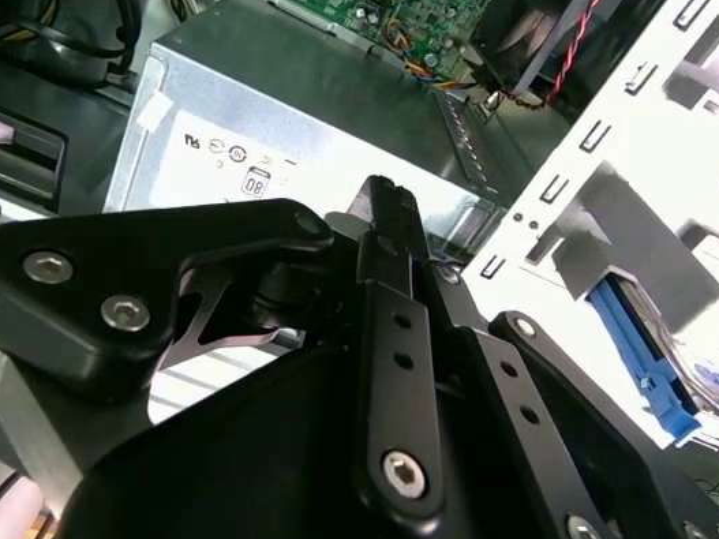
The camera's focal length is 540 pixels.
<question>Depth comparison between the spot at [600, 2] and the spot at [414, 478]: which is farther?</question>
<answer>spot at [600, 2]</answer>
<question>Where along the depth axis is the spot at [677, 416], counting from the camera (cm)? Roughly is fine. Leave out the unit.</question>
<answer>28</answer>
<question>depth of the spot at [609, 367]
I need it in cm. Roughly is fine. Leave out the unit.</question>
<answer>48</answer>
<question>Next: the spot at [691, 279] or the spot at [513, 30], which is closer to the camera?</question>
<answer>spot at [513, 30]</answer>
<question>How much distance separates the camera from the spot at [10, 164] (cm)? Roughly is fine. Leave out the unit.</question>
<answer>20</answer>
